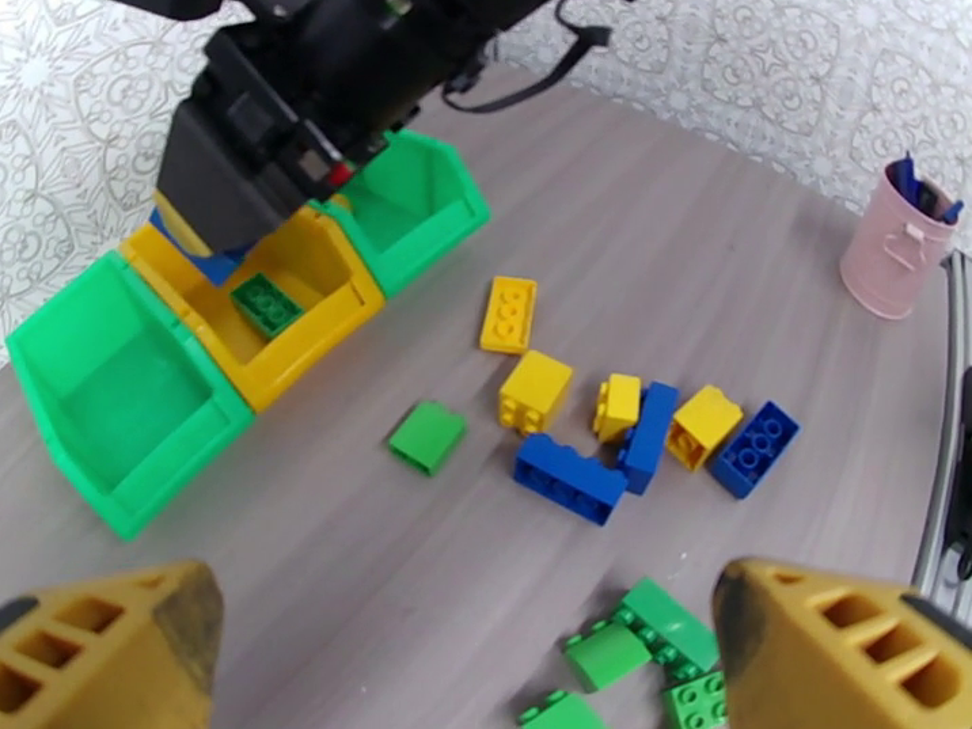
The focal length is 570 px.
Ranked by vertical place in the image, with rank 1 nearest the top edge, which of the green brick near <607, 653> or the green lego near <431, 431> has the higher-numbered rank? the green brick
Which way in the image should the green brick near <607, 653> be dragged so it ends up nearer the green lego near <431, 431>, left or right? left
For the slowest grab of the green bin near <132, 405>, should the gripper parked at the right or left edge of the picture be used? right
A person faces the camera. To push the green lego near <431, 431> toward the green brick near <607, 653>, which way should they slide it, their left or right? left
Using screen coordinates where y increases downward, is the dy needed to move a cursor from the green lego near <431, 431> to the green brick near <607, 653> negative or positive? positive
